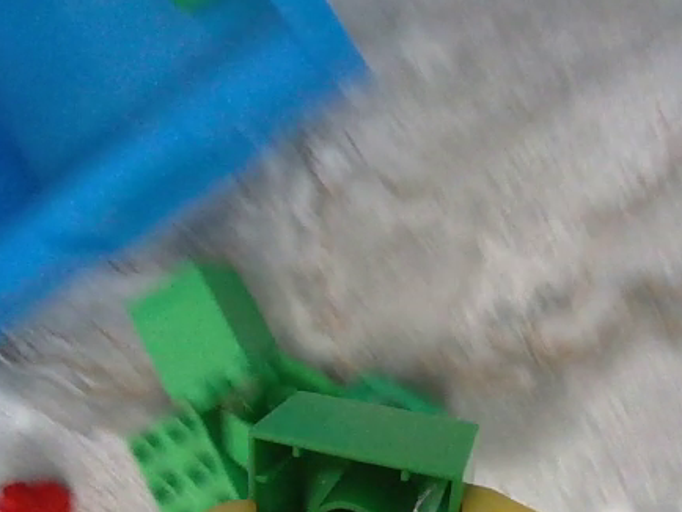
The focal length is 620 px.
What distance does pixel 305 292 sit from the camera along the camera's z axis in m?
0.228

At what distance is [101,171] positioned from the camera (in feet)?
0.623

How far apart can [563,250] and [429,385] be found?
0.213 feet

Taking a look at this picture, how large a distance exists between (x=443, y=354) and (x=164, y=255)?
11.6cm

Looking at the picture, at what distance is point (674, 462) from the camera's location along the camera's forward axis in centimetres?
19.1

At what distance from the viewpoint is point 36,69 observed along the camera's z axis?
26.2 cm

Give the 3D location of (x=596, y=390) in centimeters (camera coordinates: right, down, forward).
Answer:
(8.5, 4.5, 19.9)

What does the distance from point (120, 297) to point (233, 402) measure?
72 mm

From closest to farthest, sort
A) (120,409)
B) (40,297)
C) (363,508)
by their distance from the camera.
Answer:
1. (363,508)
2. (40,297)
3. (120,409)

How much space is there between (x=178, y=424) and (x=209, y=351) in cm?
3.4

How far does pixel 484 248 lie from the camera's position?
212 millimetres

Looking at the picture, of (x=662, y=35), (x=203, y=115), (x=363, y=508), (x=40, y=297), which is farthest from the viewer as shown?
(x=40, y=297)

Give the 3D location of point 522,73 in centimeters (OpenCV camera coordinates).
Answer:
(6.2, -6.2, 21.3)

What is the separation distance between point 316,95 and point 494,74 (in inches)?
2.60

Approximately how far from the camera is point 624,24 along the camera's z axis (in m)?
0.205

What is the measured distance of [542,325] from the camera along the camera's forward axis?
20.5cm

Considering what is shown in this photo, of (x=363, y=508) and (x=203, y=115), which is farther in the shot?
(x=203, y=115)

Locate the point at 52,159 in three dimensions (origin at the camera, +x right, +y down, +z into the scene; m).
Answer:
(-0.119, -0.040, 0.257)

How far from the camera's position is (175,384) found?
0.205 metres

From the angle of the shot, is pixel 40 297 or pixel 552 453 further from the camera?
pixel 40 297

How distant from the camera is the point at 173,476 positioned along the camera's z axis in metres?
0.215

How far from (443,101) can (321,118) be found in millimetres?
45

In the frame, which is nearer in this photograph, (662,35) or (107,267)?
(662,35)
